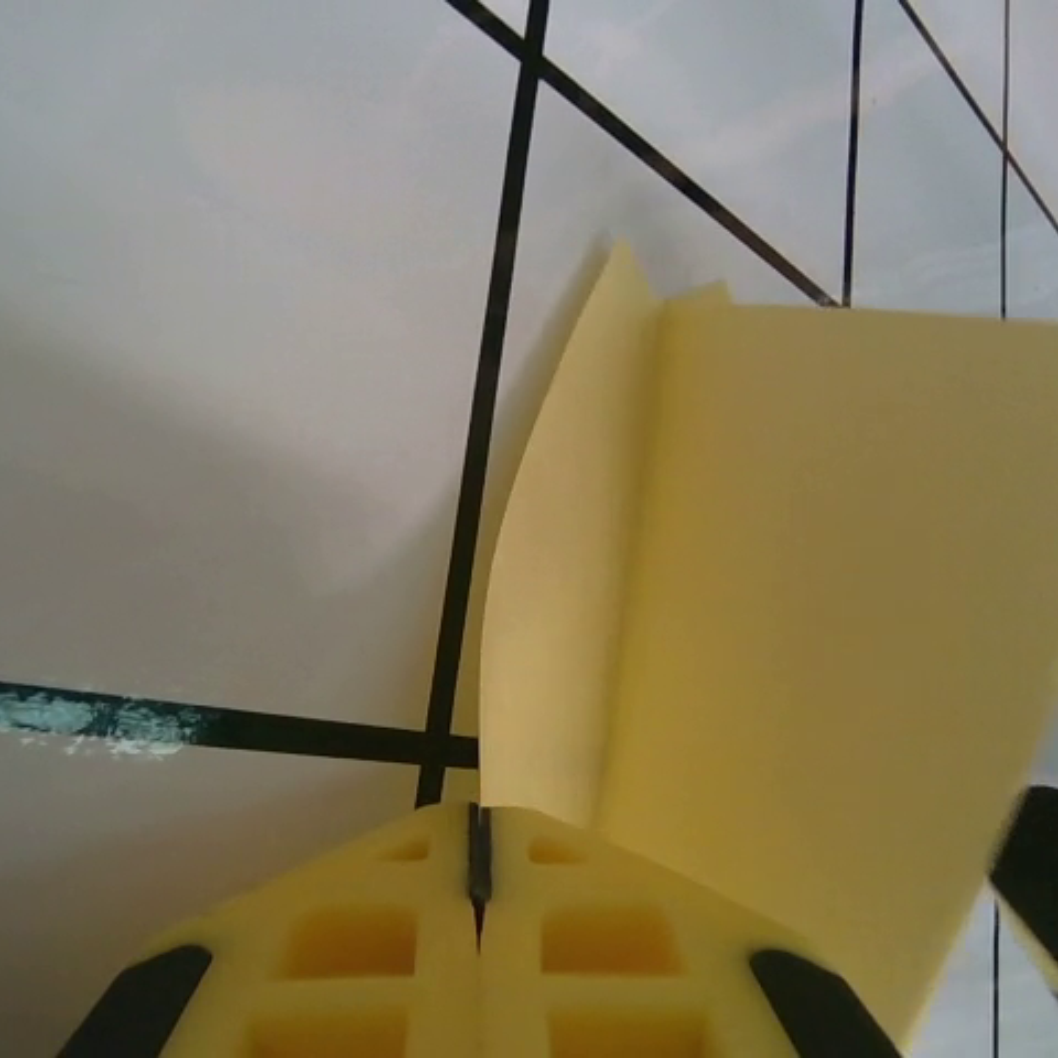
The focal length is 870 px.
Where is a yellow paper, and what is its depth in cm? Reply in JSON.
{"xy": [776, 649], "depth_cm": 12.3}
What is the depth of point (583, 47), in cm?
13.6
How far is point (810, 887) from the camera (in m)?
0.121
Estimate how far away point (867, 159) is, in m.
0.204
